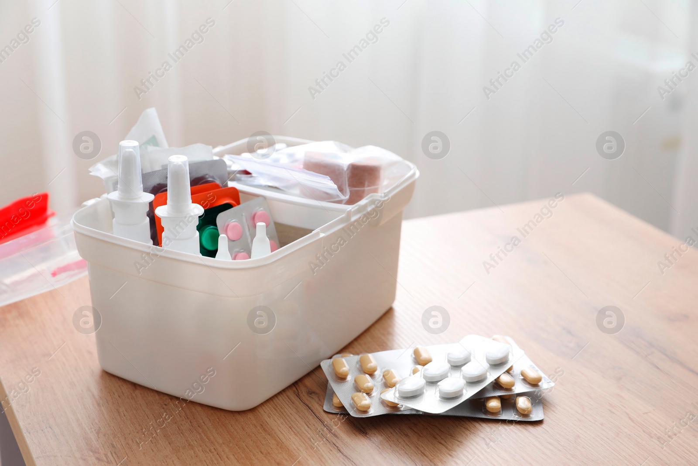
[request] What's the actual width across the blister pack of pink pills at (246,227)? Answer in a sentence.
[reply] The physical width of the blister pack of pink pills at (246,227) comes out to 4.4 cm.
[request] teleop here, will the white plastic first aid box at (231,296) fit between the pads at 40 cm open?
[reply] yep
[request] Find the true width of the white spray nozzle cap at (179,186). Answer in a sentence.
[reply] The width of the white spray nozzle cap at (179,186) is 1.4 cm.
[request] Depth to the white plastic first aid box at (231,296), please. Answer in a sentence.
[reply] In camera coordinates, the white plastic first aid box at (231,296) has a depth of 59.7 cm.
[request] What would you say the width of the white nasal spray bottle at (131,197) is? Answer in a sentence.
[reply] A gripper closing on the white nasal spray bottle at (131,197) needs an opening of about 3.2 cm.
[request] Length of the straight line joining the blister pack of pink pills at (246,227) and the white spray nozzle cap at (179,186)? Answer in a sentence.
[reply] The direct distance between the blister pack of pink pills at (246,227) and the white spray nozzle cap at (179,186) works out to 7.2 cm.
